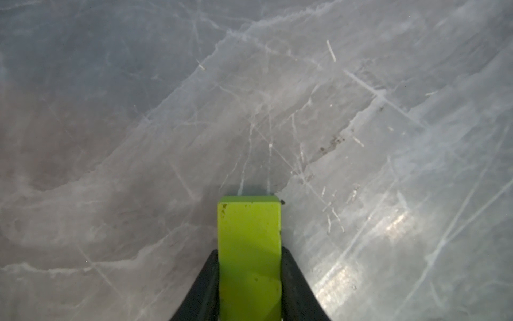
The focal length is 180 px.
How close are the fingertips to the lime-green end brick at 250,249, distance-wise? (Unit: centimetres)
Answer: It's 1.6 cm.
